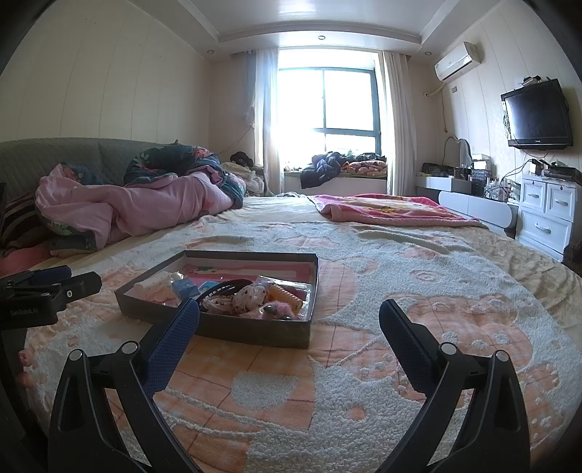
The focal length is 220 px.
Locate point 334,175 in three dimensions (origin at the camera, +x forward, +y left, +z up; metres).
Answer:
(2.772, -0.594, 0.823)

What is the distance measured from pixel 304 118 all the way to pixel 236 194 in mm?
2515

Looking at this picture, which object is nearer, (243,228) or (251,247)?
(251,247)

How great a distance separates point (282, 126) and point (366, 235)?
275.7cm

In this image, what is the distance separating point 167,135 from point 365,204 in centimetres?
208.4

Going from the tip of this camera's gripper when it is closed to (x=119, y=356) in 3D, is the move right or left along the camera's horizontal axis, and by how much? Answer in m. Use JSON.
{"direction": "left", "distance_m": 0.060}

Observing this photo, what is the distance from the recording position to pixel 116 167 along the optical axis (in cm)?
116.2

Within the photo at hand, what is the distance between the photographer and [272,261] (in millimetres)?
447

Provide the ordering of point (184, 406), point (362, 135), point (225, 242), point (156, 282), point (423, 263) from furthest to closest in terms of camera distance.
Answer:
point (362, 135) → point (225, 242) → point (423, 263) → point (156, 282) → point (184, 406)

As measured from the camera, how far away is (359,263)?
0.47 m

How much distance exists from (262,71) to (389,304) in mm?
3238

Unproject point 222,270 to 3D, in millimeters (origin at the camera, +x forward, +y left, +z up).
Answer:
(450, 137, -64)

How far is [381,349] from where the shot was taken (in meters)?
0.21

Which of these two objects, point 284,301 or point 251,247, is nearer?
point 284,301

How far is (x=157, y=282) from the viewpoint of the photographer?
31.5cm

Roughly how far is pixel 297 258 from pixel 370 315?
0.19 metres

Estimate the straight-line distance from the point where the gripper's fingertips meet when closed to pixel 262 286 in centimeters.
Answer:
17.6

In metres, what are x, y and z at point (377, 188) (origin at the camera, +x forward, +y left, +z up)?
(2.728, -1.174, 0.665)

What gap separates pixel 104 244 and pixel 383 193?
2.93 metres

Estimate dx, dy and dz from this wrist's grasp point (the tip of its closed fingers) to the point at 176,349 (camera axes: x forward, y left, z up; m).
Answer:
(-0.052, 0.048, -0.010)

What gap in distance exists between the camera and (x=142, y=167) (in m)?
1.08

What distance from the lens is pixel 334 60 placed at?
8.600ft

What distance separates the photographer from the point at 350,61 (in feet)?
8.48

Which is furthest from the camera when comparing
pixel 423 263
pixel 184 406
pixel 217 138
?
pixel 217 138

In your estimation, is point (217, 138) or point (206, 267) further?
point (217, 138)

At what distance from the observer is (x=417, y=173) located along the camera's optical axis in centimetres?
258.5

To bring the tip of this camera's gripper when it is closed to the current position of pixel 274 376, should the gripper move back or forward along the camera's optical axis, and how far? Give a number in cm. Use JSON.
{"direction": "forward", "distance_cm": 5.6}
